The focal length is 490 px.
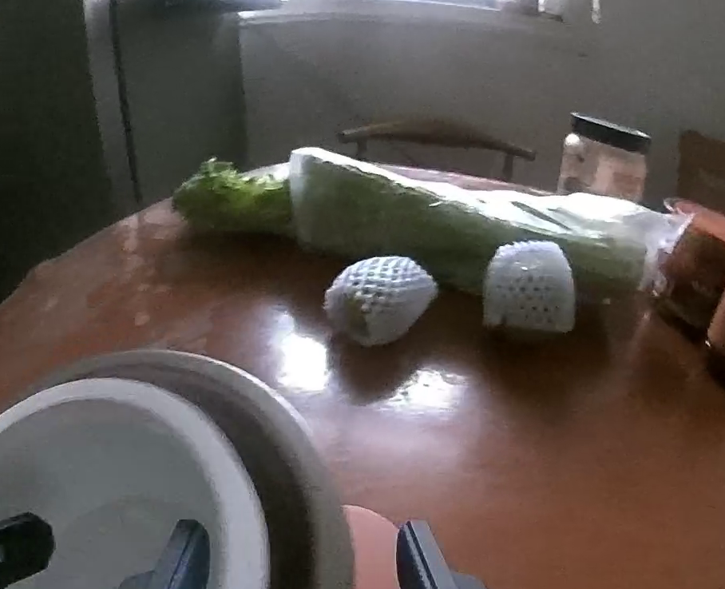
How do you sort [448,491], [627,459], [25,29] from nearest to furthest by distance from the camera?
[448,491] → [627,459] → [25,29]

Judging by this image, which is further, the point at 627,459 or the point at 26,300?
the point at 26,300

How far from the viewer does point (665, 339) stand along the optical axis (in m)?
0.356

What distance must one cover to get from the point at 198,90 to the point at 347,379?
99.4 cm

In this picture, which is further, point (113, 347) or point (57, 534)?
point (113, 347)

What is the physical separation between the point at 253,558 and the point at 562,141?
1.362 m

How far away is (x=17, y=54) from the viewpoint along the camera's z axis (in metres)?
0.665

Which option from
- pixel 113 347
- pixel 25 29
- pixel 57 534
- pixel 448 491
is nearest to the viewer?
pixel 57 534

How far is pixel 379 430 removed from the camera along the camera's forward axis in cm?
24.9

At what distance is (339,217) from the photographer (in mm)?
377

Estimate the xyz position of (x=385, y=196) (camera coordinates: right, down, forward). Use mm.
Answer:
(17, -72, 357)

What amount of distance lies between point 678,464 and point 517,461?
0.110 m

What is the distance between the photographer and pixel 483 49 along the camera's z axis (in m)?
1.172

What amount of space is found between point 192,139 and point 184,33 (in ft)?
0.839

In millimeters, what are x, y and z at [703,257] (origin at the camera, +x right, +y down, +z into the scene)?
(283, -48, 341)

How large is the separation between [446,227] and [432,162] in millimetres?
1002

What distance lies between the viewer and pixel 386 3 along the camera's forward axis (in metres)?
1.159

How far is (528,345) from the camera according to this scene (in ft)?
1.069

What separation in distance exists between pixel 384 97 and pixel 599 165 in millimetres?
905

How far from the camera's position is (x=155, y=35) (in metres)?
0.830

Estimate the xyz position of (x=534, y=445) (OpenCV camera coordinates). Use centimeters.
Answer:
(9.4, 7.7, 24.5)

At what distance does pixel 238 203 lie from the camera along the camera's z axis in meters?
0.407

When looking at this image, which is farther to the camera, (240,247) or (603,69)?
(603,69)
